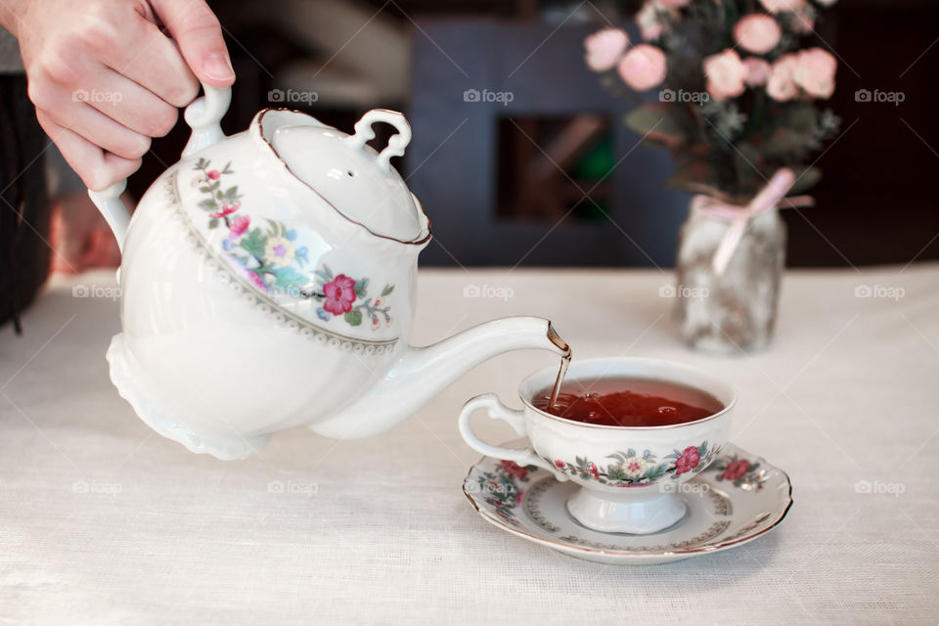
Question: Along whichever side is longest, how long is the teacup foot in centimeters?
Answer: 5.6 cm end to end.

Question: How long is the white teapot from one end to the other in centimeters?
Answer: 22.5 cm.

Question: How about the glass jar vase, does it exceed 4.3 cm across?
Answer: yes

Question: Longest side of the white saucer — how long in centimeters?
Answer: Probably 15.1 cm.

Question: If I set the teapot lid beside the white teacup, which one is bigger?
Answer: The white teacup.

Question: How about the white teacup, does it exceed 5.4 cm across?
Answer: yes

